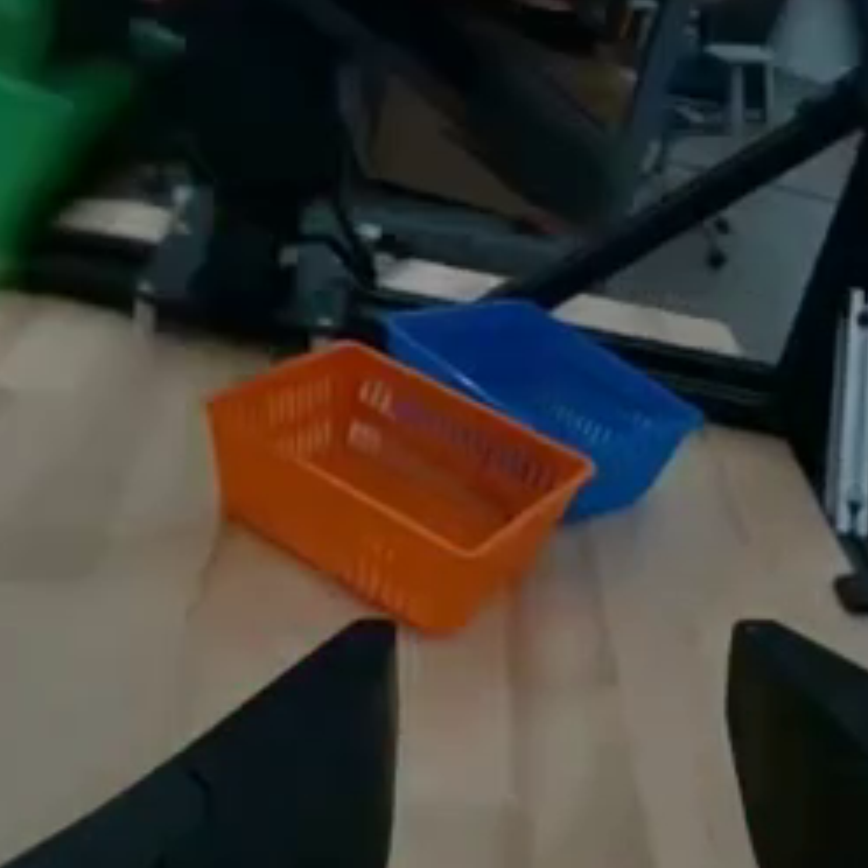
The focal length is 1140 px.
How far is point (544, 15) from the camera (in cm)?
267.6
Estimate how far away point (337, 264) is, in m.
0.74
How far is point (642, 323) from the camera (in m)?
0.89
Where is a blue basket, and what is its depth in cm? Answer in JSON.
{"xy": [502, 351], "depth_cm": 69.1}
